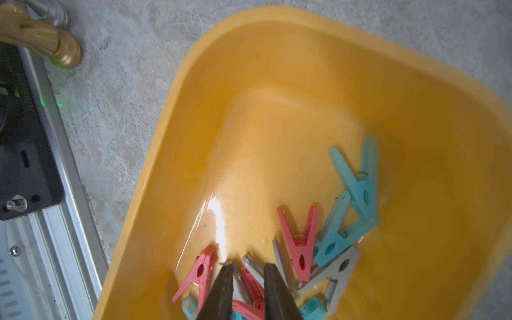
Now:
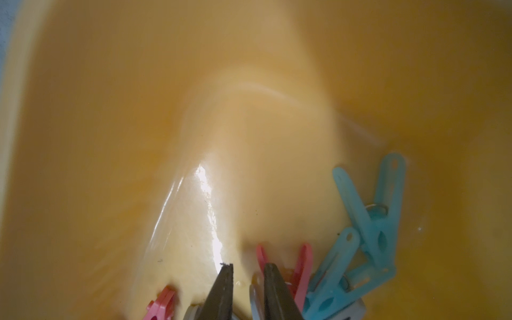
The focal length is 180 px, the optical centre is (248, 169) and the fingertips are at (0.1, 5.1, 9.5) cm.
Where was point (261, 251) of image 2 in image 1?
[281, 212]
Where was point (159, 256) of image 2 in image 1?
[204, 222]
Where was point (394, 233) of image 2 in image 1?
[375, 191]
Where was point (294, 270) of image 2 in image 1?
[305, 228]
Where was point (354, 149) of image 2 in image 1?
[343, 134]
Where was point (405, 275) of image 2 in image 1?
[386, 222]
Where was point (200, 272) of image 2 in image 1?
[235, 232]
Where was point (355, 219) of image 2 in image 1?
[346, 183]
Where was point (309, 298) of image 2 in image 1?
[317, 246]
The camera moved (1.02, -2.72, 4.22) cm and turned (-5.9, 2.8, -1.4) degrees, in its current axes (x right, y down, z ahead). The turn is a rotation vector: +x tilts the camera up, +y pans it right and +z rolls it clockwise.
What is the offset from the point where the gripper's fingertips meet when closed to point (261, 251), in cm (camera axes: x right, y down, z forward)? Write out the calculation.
In image 1: (281, 212)
Lens distortion: small
With the camera's turn undone = (281, 212) rotated by (5.9, -2.8, 1.4) degrees = (271, 193)
Disparity in y = 193 − 251 = -58 px
Pixels from centre = 193 − 169 = 24 px
Depth = (focal length × move down − pixels from centre × move ahead) ÷ disparity = (180 × (-2.72) − 24 × 4.22) ÷ (-58) = (-489.6 − 101.28) ÷ (-58) = -590.88 ÷ (-58) = 10.2 cm
Right of the camera ≈ 0.8 cm
Down from the camera ≈ 4.3 cm
From the fingertips = (right, down, depth) − fingertips = (0.8, 4.3, 10.2) − (0.1, 5.1, 9.5) = (0.7, -0.8, 0.7) cm
Between the fingers? maybe
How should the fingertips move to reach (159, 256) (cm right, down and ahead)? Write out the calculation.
In image 1: (204, 222)
Lens distortion: small
With the camera's turn undone = (204, 222) rotated by (5.9, -2.8, 1.4) degrees = (195, 202)
Disparity in y = 202 − 256 = -54 px
Pixels from centre = 202 − 169 = 33 px
Depth = (focal length × move down − pixels from centre × move ahead) ÷ disparity = (180 × (-2.72) − 33 × 4.22) ÷ (-54) = (-489.6 − 139.26) ÷ (-54) = -628.86 ÷ (-54) = 11.6 cm
Right of the camera ≈ -5.7 cm
Down from the camera ≈ 5.2 cm
From the fingertips = (right, down, depth) − fingertips = (-5.7, 5.2, 11.6) − (0.1, 5.1, 9.5) = (-5.8, 0.1, 2.1) cm
Between the fingers? no
